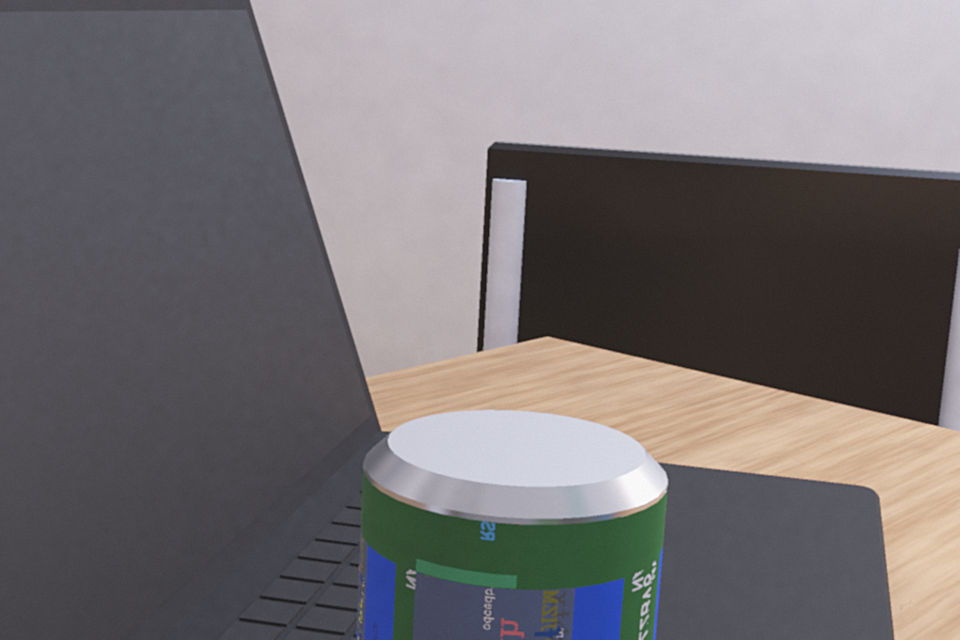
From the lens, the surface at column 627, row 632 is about 0.257 m away.
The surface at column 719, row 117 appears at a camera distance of 2.280 m.
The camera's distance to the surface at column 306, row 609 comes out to 0.500 m.
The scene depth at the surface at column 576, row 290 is 1.290 m.
